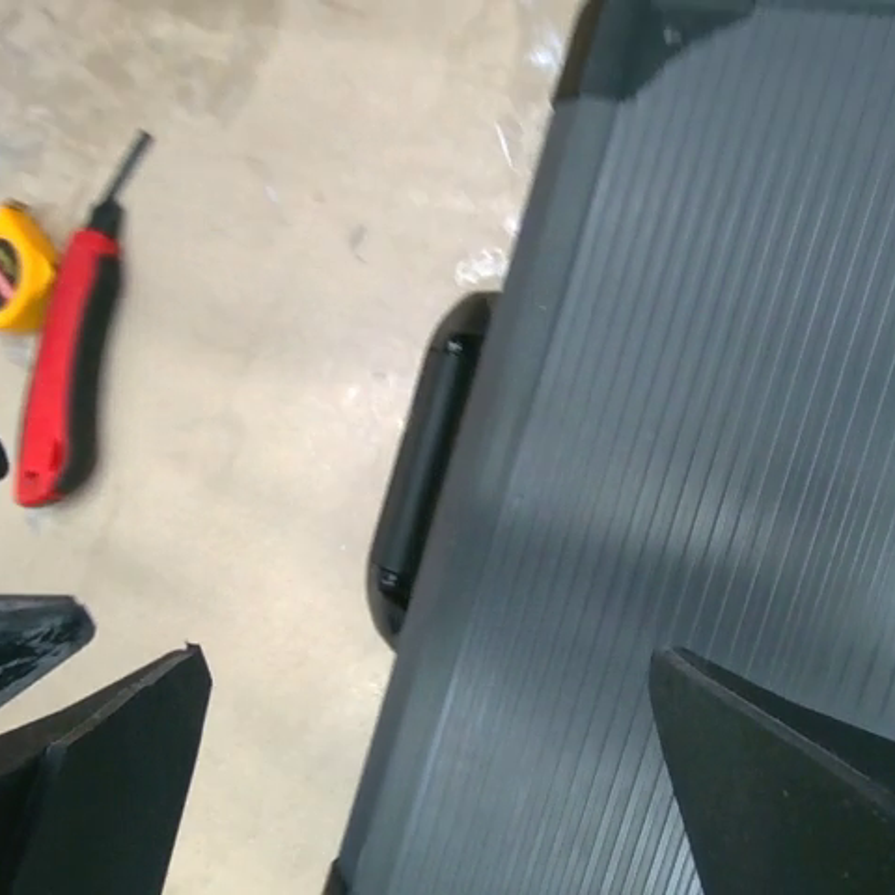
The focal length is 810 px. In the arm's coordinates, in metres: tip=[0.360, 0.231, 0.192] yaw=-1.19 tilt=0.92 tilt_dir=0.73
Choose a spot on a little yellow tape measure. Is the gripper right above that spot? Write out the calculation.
Little yellow tape measure: pixel (12, 256)
Spot straight below the gripper: (548, 621)
Offset right in the picture ≈ -0.304 m
Offset up in the picture ≈ 0.172 m
Picture right, in the arm's axes = (cos(yaw), sin(yaw)) = (cos(-1.19), sin(-1.19)) = (0.372, -0.928)
Picture up, in the arm's axes = (-sin(yaw), cos(yaw)) = (0.928, 0.372)
Move = offset right × picture right + offset up × picture up = -0.304 × (0.372, -0.928) + 0.172 × (0.928, 0.372) = (0.047, 0.346) m
New position = tip + move = (0.360, 0.231) + (0.047, 0.346) = (0.407, 0.577) m
Length of the move = √(0.047² + 0.346²) = 0.349 m
Lined up (within 0.02 m)? 0.349 ≥ 0.02, so no
